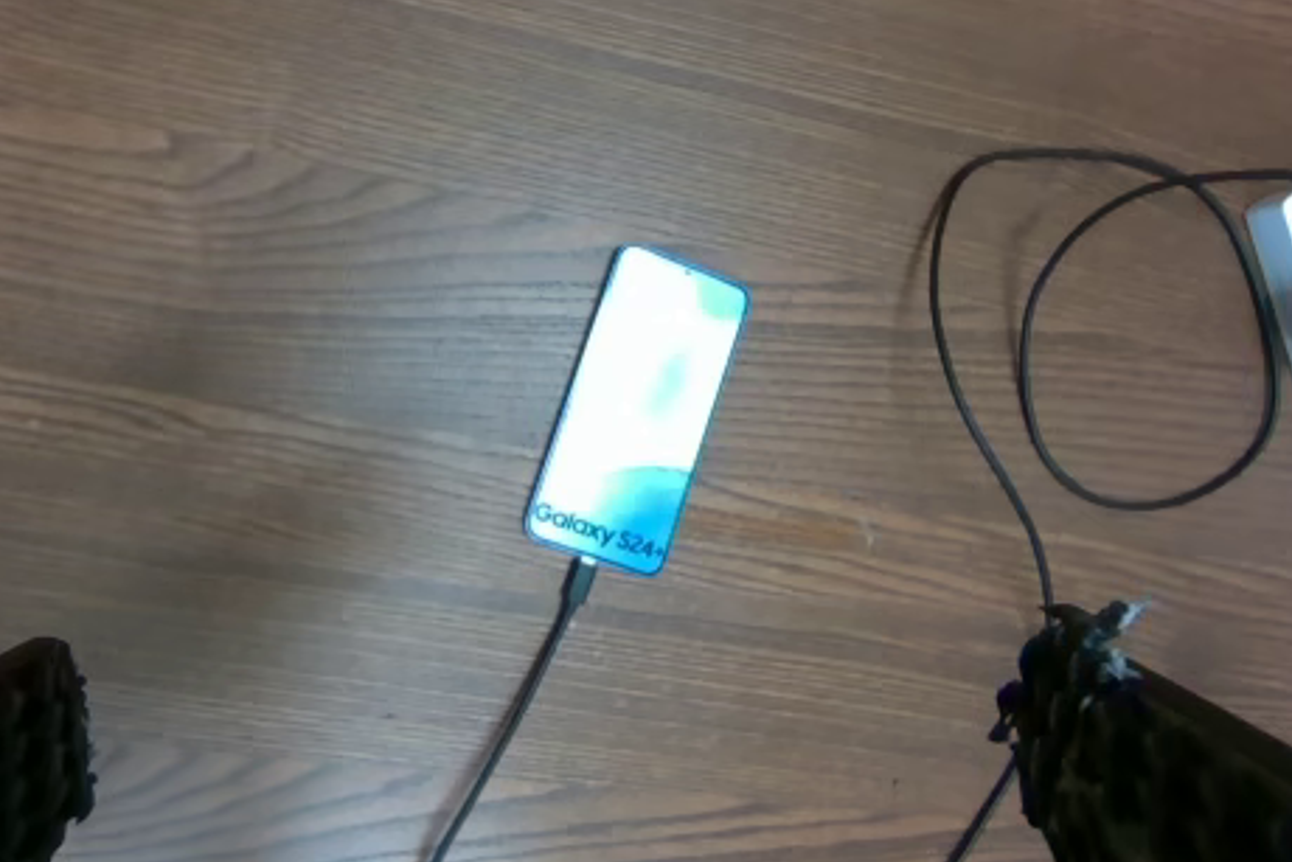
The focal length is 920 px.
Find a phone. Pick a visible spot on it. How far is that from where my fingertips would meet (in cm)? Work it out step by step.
Where the fingertips would meet: pixel (515, 690), depth ≈ 9.5 cm
Phone: pixel (638, 411), depth ≈ 46.4 cm
Ahead = object depth - fingertip depth = 46.4 - 9.5 = 36.9 cm
Right of the fingertips ≈ 5.9 cm
Down from the fingertips ≈ -1.1 cm
Distance = √(ahead² + right² + down²) = √(36.9² + 5.9² + (-1.1)²) = 37.4 cm
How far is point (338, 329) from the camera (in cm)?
44.4
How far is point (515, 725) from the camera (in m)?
0.449
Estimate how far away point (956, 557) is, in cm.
50.5
